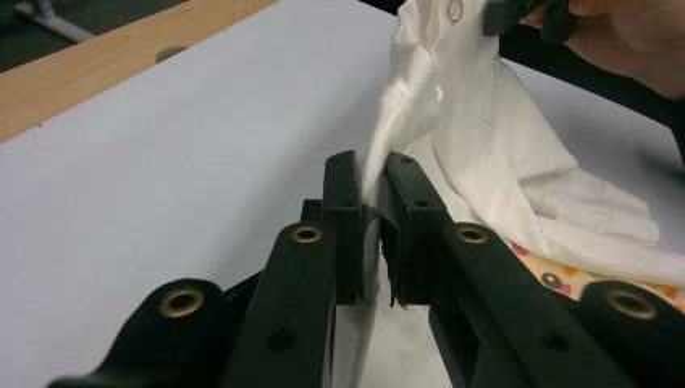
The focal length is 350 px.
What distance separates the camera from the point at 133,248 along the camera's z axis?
199mm

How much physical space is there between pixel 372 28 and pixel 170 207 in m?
0.337

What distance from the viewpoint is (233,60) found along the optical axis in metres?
0.336

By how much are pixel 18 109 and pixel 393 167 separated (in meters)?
0.318

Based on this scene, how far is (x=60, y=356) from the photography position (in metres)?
0.160

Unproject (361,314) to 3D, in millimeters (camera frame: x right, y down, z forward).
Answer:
(5, 33, 97)

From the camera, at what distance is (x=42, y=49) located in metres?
1.213

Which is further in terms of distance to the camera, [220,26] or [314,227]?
[220,26]

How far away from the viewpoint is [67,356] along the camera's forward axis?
0.161 meters

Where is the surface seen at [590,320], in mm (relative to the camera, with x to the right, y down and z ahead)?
(41, 21, 58)

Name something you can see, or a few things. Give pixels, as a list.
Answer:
- cloth (485, 138)

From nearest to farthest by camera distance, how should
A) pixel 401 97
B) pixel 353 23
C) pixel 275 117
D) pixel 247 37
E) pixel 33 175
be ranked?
pixel 401 97, pixel 33 175, pixel 275 117, pixel 247 37, pixel 353 23

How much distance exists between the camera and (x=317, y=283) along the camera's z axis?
0.204 feet

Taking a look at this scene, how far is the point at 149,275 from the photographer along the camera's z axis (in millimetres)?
191

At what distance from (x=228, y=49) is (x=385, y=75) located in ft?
0.530

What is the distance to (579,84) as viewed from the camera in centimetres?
45.7

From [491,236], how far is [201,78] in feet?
0.995

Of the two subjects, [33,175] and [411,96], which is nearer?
[411,96]
